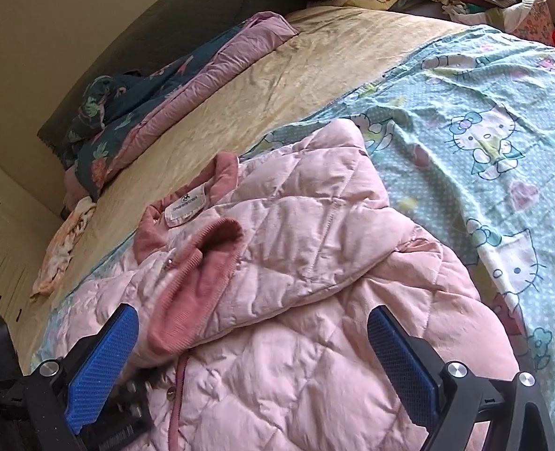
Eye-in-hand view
Along the viewing direction, how far away is the spot at column 73, row 85? Reply in plain English.
Answer: I'd say 63.3 inches.
Is the gap between the camera and the spot at column 236, row 291 smaller than 4 inches?
Answer: No
What's the z-distance of the spot at column 340, row 206 from the camera? Reply in plain English.
Answer: The depth is 9.5 inches.
Depth comparison between the spot at column 328, row 423 and the spot at column 353, row 298: which is farther? Reply in plain English.
Answer: The more distant is the spot at column 353, row 298.
checking depth order, the spot at column 314, row 314 or the spot at column 137, row 214 nearer the camera? Reply in plain English.
Answer: The spot at column 314, row 314, by the look of it.
